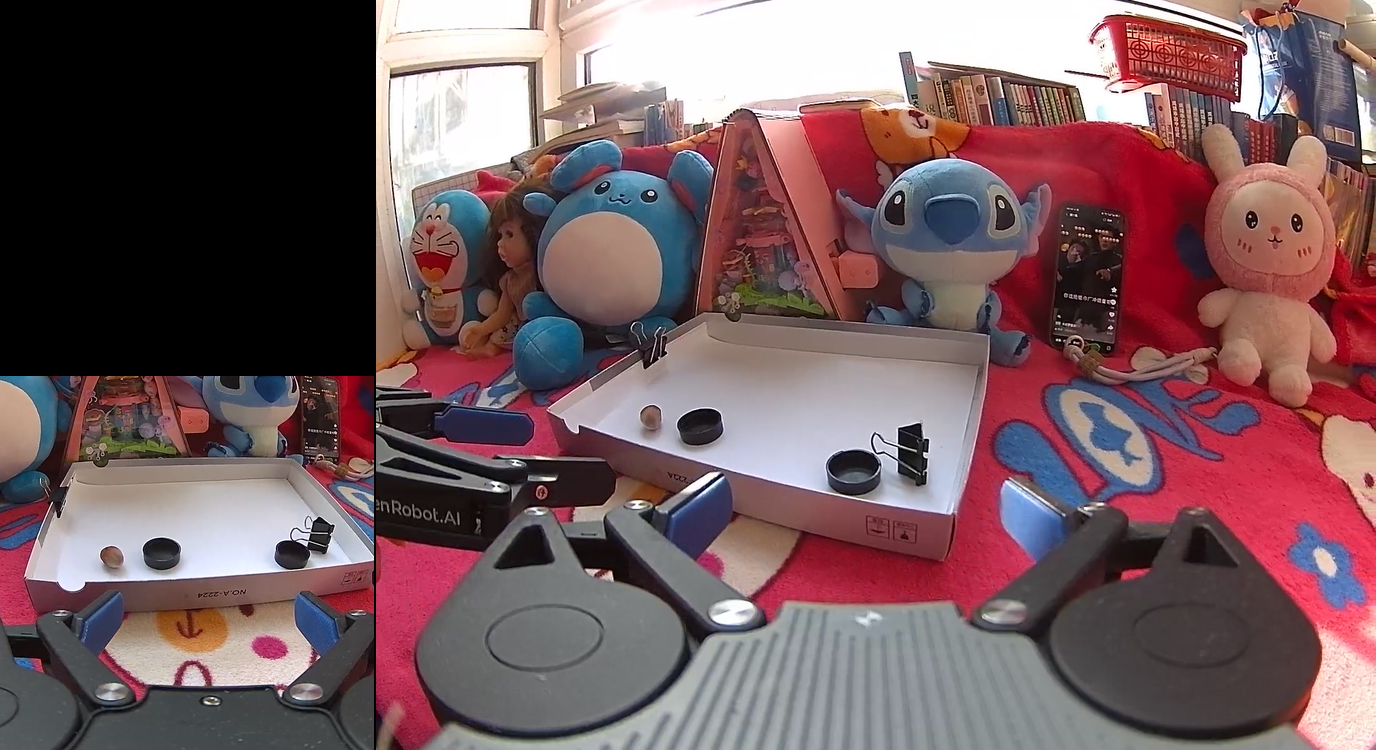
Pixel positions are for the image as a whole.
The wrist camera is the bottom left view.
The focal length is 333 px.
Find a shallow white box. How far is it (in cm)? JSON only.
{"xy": [168, 590], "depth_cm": 23.1}
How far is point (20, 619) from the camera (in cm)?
21.7
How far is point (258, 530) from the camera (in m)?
0.347
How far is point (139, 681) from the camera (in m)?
0.191
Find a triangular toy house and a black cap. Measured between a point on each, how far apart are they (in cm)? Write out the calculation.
Triangular toy house: at (128, 413), depth: about 39.4 cm
Black cap: at (161, 552), depth: about 29.0 cm
Offset across the image: about 17.2 cm
Depth offset = 39.4 - 29.0 = 10.4 cm
Straight-line distance = sqrt(offset across the image^2 + depth offset^2) = sqrt(17.2^2 + 10.4^2) = 20.1 cm
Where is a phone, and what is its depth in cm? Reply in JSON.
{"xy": [320, 417], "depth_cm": 54.2}
